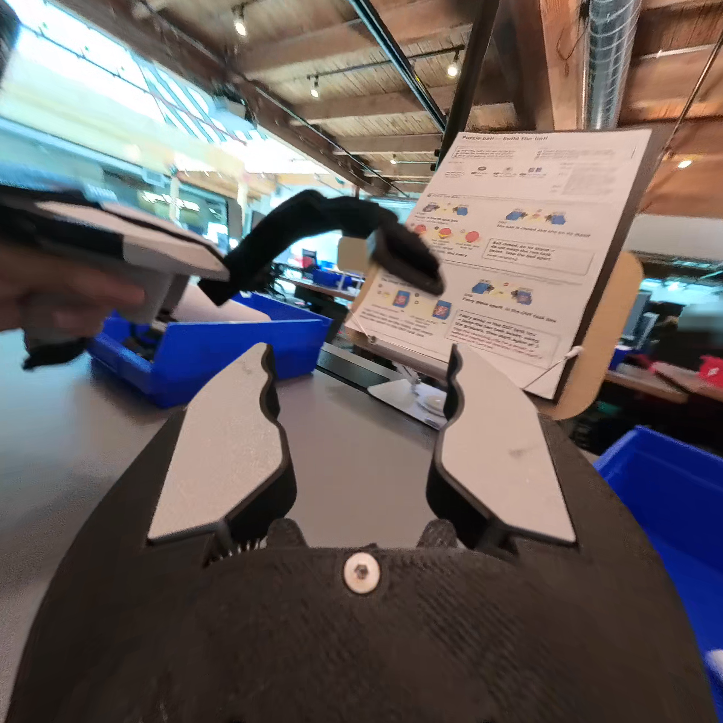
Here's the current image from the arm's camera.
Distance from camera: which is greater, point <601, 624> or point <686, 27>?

Point <686, 27>

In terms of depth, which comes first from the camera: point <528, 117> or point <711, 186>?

Point <528, 117>

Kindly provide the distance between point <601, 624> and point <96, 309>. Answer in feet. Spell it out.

One foot

